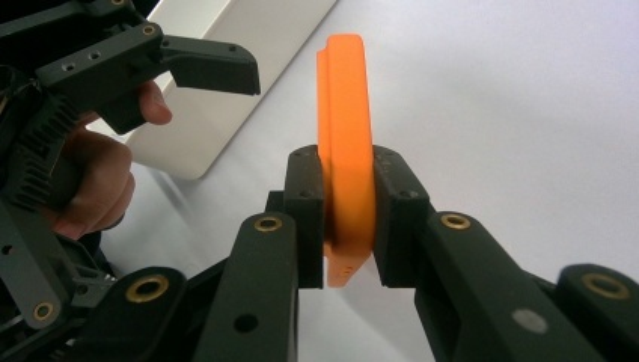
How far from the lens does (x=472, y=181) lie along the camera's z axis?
0.226 metres

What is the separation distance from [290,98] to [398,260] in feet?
0.892

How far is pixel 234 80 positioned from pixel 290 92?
183 mm

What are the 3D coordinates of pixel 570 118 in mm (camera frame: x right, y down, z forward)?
(163, -40, 211)

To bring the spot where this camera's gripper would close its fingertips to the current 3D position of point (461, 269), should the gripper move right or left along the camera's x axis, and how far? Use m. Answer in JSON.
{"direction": "right", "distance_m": 0.017}

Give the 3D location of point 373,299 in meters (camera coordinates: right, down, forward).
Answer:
(0.038, 0.084, 0.230)

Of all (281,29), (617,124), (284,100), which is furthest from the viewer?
(284,100)

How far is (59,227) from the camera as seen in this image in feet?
0.500

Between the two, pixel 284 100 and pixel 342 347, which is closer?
pixel 342 347

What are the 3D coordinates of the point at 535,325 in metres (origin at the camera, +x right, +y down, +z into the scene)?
(0.030, 0.020, 0.045)

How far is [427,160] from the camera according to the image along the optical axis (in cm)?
24.5

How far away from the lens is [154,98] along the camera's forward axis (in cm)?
16.2

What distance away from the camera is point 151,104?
160 mm

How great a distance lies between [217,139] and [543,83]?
276mm

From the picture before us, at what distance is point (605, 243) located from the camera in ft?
0.602

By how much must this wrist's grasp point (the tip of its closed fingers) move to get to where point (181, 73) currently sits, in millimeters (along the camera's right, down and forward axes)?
(-71, -55, 35)

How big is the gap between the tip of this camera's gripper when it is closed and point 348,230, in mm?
29

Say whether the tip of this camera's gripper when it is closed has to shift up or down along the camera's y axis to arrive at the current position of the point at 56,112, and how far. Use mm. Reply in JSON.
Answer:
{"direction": "up", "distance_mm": 33}

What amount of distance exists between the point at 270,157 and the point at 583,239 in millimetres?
243

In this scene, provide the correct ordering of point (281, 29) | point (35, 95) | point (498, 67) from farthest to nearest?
point (281, 29), point (498, 67), point (35, 95)

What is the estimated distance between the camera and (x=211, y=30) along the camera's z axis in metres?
0.259

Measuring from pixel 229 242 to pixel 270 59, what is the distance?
0.584 feet

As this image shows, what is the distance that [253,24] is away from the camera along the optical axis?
0.283 metres

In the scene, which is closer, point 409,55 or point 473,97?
point 473,97

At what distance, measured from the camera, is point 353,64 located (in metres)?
0.086

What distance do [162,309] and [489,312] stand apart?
0.167 feet

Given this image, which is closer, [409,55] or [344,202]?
[344,202]
